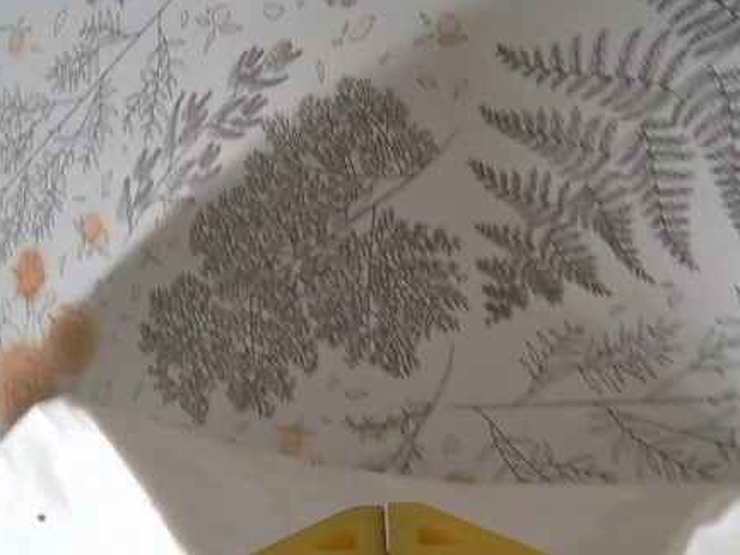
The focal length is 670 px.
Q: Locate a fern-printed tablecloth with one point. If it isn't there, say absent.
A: (339, 130)
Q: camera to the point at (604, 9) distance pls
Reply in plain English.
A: The photo places the point at (604, 9) at a depth of 20.2 cm.
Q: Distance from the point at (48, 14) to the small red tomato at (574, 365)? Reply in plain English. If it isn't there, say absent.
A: absent
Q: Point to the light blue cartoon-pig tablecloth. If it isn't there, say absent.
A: absent
